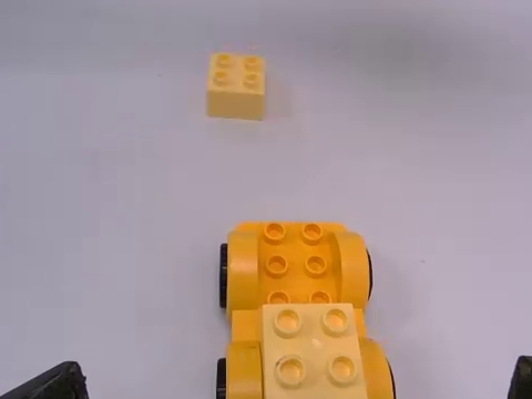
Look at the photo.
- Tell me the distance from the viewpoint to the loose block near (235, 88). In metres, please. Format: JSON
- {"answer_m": 0.242}
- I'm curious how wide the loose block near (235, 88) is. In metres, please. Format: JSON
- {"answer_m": 0.033}
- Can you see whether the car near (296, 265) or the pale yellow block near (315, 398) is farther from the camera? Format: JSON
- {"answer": "car"}
